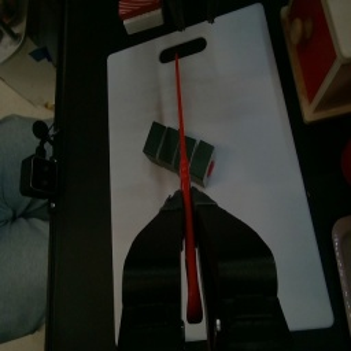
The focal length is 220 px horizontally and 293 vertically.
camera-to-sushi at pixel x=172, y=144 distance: 28.9 cm
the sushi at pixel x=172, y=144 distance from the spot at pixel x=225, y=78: 12.7 cm
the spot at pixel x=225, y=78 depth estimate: 33.6 cm
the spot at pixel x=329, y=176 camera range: 27.6 cm
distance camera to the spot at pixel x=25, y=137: 56.8 cm
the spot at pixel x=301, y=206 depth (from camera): 27.5 cm
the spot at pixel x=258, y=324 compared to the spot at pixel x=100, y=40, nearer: the spot at pixel x=258, y=324
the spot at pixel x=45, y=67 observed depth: 105.6 cm
